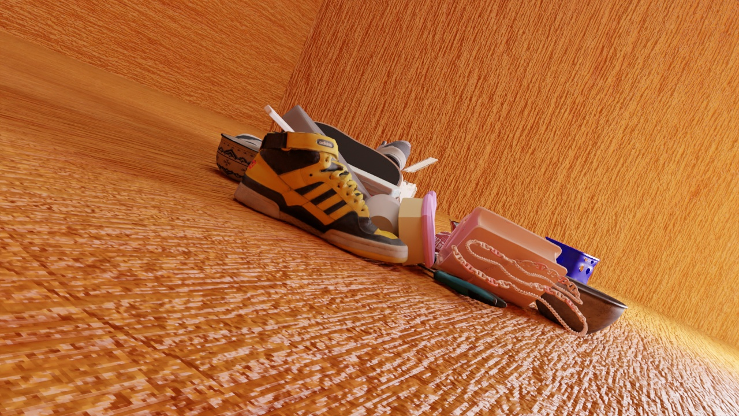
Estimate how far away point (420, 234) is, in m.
0.782
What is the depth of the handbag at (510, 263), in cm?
72.9
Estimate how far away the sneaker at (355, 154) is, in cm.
112.9
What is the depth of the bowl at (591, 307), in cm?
82.9
